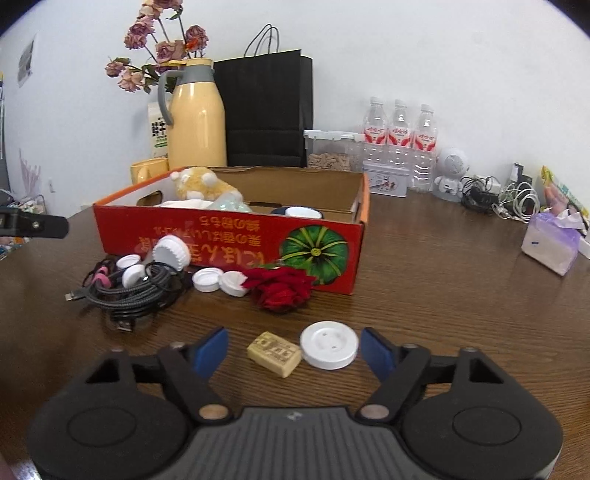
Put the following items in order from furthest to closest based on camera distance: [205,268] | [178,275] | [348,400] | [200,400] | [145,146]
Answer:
1. [145,146]
2. [205,268]
3. [178,275]
4. [348,400]
5. [200,400]

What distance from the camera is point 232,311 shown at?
0.228 metres

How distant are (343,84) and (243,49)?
0.313 m

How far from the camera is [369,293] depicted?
253 millimetres

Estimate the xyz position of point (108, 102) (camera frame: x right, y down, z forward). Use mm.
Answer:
(-781, -683, 788)

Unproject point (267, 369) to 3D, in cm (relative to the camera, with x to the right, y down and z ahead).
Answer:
(-1.9, 7.0, 17.7)

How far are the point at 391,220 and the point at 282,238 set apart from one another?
0.263 meters

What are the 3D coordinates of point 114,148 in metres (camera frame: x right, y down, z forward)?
(-0.758, -0.490, 0.887)

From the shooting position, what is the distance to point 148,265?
24.1cm

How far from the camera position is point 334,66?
56.8 cm

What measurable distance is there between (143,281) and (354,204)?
32.9cm

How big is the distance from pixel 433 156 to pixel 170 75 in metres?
0.626

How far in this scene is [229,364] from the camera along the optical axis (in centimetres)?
17.8

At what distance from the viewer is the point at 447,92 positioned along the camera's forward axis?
0.511 meters

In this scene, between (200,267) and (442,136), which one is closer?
(200,267)

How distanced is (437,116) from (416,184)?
19.8 cm

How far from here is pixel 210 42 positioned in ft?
1.961

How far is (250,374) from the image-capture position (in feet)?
0.566

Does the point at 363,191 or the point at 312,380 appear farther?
the point at 363,191

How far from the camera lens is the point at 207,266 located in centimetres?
27.2

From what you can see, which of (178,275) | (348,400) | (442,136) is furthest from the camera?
(442,136)

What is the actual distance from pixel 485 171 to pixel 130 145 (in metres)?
1.210

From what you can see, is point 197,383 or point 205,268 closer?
point 197,383
